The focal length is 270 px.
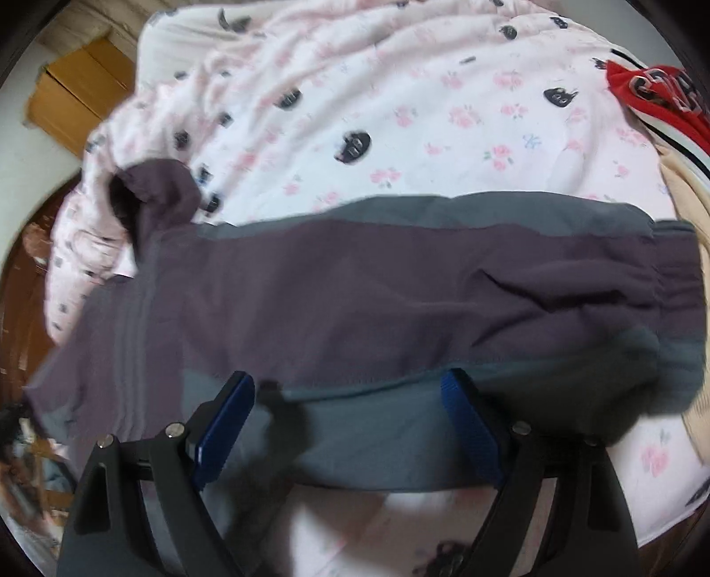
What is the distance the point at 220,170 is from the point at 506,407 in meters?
0.376

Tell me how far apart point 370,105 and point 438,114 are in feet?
0.230

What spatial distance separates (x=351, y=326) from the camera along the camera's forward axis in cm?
12.5

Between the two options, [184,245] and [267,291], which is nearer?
[267,291]

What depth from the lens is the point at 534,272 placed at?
0.098 m

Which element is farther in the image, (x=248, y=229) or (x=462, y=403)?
(x=248, y=229)

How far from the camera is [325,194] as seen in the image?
0.196 meters

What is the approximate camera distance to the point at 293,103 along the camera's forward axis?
24.5cm

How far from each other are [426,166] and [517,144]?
66mm

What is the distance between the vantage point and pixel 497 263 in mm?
110

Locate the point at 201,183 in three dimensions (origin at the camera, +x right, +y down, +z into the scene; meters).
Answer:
(-0.205, -0.163, 0.320)

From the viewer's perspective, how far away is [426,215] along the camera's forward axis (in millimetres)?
140

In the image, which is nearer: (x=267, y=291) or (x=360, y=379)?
(x=360, y=379)

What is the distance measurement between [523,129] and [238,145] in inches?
12.10

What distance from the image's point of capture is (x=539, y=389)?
82mm

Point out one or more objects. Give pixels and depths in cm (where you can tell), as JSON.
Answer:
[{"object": "pink patterned quilt", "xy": [443, 132], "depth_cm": 16.4}, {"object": "red garment", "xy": [652, 97]}]

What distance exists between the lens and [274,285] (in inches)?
6.09

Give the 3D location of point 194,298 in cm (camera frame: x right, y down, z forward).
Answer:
(-11.2, 0.0, 17.9)
